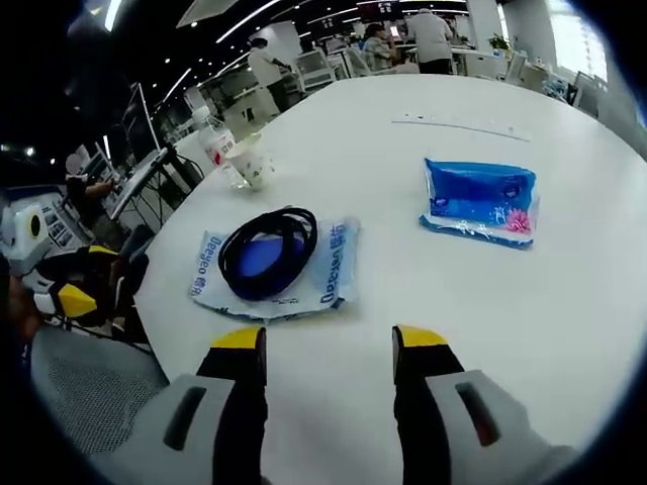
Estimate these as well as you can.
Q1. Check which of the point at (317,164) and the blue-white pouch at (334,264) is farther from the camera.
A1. the point at (317,164)

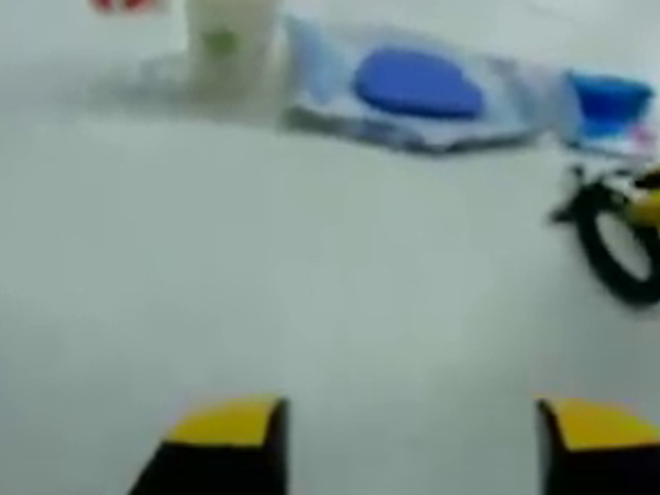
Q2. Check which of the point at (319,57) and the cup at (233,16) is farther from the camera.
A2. the point at (319,57)

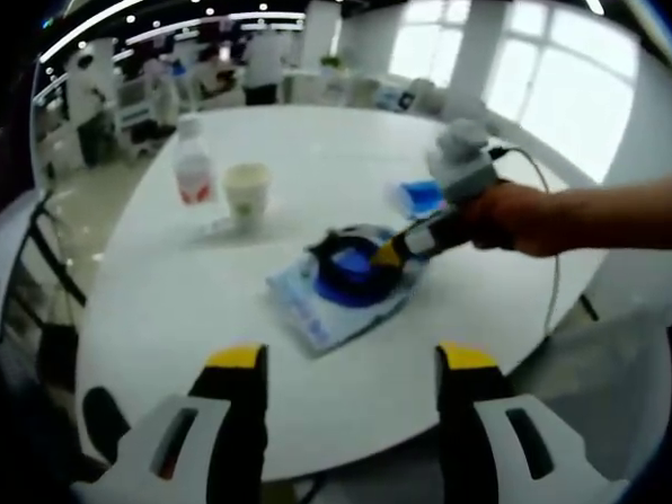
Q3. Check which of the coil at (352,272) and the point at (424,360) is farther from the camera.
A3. the coil at (352,272)

